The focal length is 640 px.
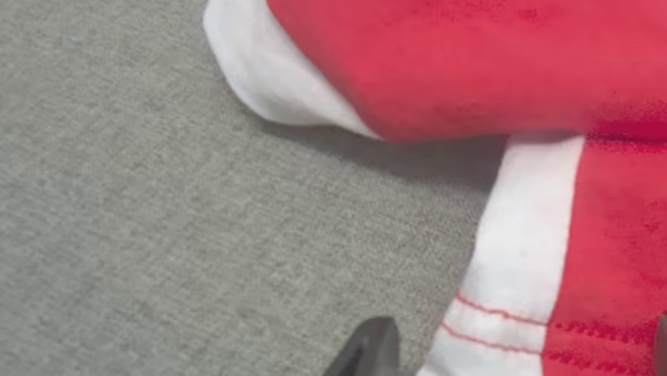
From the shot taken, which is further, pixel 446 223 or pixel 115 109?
pixel 115 109

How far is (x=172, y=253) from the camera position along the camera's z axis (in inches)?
5.31

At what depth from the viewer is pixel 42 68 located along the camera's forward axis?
0.188m

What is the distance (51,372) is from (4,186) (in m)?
0.051

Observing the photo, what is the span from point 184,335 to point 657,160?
0.290 feet

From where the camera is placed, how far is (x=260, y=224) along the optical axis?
0.135 meters

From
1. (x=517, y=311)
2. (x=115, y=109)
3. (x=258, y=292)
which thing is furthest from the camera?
(x=115, y=109)

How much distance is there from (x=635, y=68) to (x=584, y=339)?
0.050 metres

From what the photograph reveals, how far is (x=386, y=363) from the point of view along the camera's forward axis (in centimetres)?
9.3

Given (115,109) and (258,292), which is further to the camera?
(115,109)

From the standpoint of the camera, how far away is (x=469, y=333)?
0.099 meters

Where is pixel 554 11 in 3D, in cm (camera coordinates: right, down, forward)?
(4.4, -3.6, 12.9)

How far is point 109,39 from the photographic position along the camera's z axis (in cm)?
19.3

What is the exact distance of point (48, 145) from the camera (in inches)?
6.50

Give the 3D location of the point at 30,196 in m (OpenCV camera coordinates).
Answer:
(-0.061, 0.003, 0.154)

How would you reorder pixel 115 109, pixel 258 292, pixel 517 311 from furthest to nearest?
pixel 115 109
pixel 258 292
pixel 517 311

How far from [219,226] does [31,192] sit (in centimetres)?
4.4

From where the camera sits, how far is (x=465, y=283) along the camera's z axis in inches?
4.11

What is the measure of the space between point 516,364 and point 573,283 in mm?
16

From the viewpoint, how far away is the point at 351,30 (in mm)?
137

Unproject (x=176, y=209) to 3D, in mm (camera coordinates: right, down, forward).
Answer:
(-30, 5, 143)
